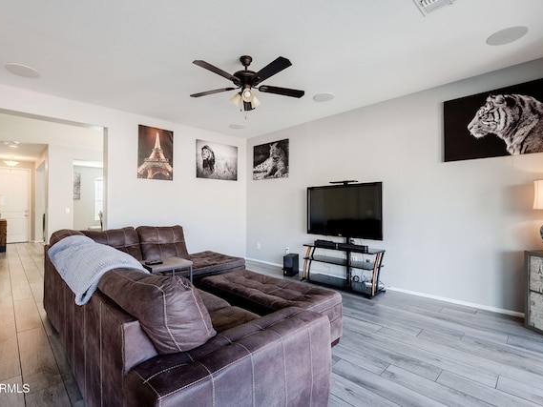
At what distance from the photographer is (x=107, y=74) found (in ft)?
9.91

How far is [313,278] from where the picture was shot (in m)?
4.27

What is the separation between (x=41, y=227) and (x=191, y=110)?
23.9ft

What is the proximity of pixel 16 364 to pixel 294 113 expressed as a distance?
14.2 feet

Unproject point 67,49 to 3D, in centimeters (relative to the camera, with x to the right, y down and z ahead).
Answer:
(-195, -147, 252)

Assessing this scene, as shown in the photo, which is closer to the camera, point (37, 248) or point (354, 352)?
point (354, 352)

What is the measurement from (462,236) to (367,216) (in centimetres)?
112

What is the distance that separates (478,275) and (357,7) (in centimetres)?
320

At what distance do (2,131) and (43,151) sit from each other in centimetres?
215

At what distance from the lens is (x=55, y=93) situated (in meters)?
3.51

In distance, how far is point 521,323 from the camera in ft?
9.21

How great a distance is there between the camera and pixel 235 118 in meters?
4.63

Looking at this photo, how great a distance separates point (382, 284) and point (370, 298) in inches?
22.2

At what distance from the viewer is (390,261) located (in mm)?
3936

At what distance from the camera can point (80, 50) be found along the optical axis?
2.54 meters

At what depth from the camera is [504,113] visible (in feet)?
10.1

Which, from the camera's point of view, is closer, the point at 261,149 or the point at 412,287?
the point at 412,287

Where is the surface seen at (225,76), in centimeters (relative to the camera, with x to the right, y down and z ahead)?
(-42, -117, 246)

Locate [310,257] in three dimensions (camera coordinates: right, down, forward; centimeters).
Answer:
(65, 90, 445)

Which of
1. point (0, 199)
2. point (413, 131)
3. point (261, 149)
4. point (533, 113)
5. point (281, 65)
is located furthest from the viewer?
point (0, 199)

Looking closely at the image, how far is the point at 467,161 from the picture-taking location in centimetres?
333

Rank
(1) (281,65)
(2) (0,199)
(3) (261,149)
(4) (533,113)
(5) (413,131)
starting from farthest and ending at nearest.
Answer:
(2) (0,199)
(3) (261,149)
(5) (413,131)
(4) (533,113)
(1) (281,65)

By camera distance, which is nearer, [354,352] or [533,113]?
[354,352]
